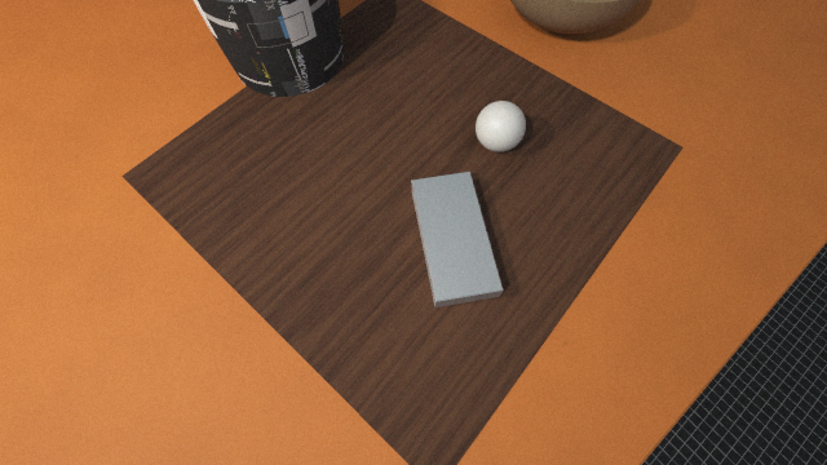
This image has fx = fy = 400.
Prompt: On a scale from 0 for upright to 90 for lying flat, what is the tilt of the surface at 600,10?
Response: 4 degrees.

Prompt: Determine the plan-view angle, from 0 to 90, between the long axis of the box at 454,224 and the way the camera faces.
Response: 9 degrees.

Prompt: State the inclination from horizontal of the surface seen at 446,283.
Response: 0 degrees.

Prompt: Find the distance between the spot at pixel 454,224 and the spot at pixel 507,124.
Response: 8.7 cm.

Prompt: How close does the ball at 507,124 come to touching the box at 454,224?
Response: 2.8 cm.

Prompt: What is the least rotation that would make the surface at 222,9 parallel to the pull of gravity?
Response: 0 degrees.

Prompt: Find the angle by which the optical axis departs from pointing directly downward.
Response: 25 degrees.

